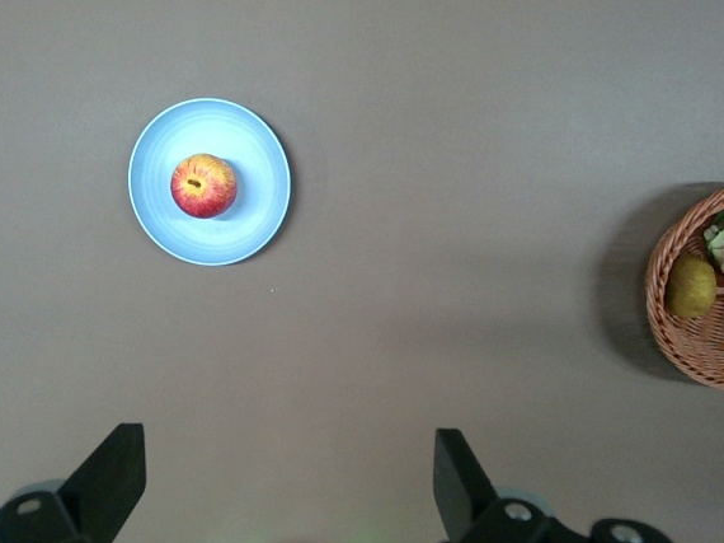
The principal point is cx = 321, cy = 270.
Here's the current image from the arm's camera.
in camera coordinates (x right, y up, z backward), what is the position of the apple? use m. (-0.132, 0.099, -0.552)
